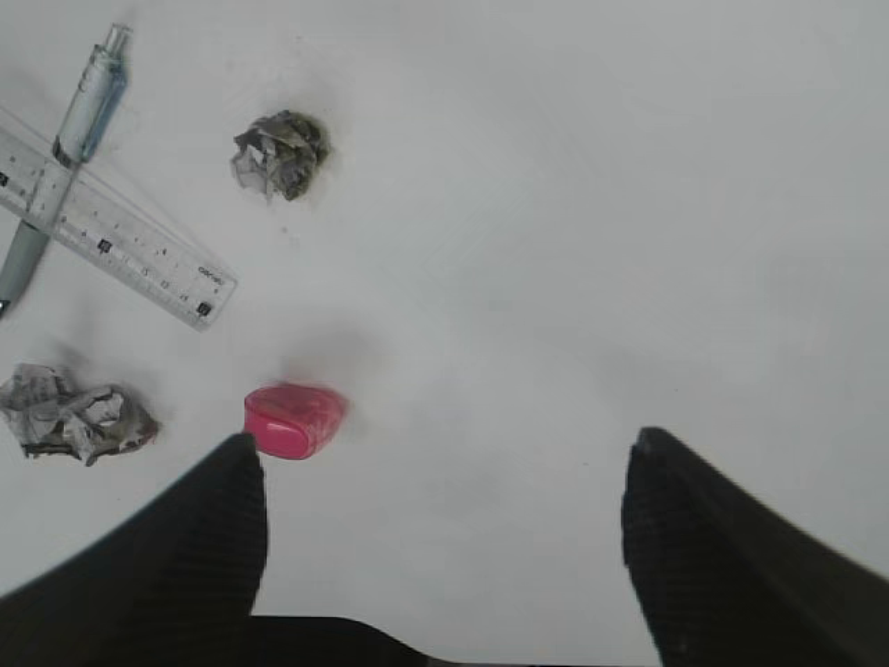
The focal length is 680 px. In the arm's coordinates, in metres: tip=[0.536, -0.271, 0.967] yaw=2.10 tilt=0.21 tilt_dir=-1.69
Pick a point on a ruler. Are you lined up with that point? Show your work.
Ruler: at (171, 271)
Where the gripper would land: (501, 245)
Gap right in the image ≈ -0.148 m
Gap up in the image ≈ -0.017 m
Image right, in the arm's axes = (cos(yaw), sin(yaw)) = (cos(2.10), sin(2.10)) = (-0.505, 0.863)
Image up, in the arm's axes = (-sin(yaw), cos(yaw)) = (-0.863, -0.505)
Move = gap right * image right + gap up * image up = -0.148 * (-0.505, 0.863) + (-0.017) * (-0.863, -0.505) = (0.089, -0.119) m
New position = tip + move = (0.536, -0.271) + (0.089, -0.119) = (0.625, -0.390) m
Length of the move = sqrt(0.089^2 + (-0.119)^2) = 0.149 m
Lined up (within 0.02 m)? 0.149 >= 0.02, so no
